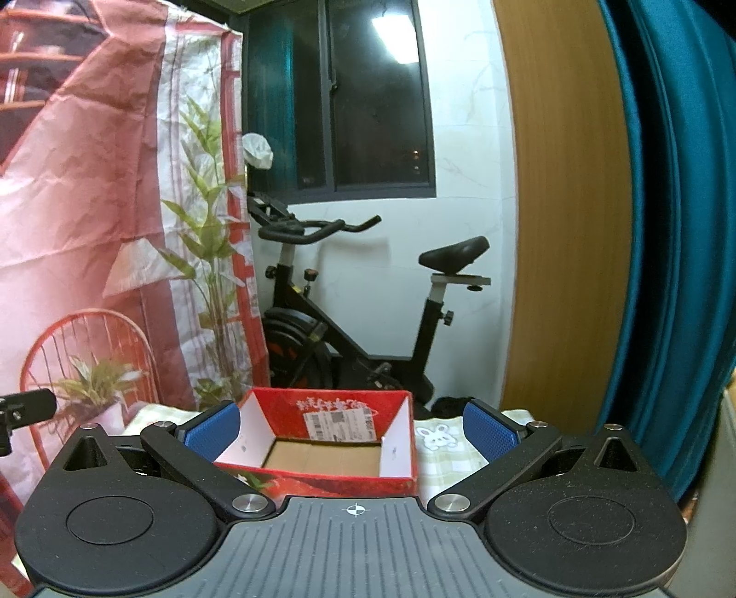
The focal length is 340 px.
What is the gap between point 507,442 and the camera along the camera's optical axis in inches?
3.69

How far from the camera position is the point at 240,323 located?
118.3 centimetres

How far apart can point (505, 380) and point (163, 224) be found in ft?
3.314

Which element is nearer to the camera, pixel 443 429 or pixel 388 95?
pixel 443 429

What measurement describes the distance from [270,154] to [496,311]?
4.265ft

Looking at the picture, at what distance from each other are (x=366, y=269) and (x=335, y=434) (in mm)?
972

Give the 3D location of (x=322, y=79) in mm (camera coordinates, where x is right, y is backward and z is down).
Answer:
(-153, -1410, -1218)

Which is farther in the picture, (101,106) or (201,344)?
(201,344)

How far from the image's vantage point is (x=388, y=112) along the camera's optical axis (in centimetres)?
137.4

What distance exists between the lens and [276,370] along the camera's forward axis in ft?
4.750

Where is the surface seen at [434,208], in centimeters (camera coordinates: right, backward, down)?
(33.6, -133.8, -46.5)

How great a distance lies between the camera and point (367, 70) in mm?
1334

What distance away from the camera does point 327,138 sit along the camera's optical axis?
1495 mm

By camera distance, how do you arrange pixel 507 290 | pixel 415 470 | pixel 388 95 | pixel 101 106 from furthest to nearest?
pixel 388 95 → pixel 507 290 → pixel 101 106 → pixel 415 470

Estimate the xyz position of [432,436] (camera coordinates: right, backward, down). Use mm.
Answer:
(168, -683, 243)

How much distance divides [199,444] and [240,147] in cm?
122.2

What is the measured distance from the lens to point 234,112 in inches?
39.41

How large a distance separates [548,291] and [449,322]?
47.1 centimetres

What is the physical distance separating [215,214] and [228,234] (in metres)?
0.092

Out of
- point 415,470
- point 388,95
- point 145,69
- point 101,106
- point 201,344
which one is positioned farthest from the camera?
point 388,95

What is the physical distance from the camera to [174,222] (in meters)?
0.857

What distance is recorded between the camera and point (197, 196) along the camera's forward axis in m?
0.926
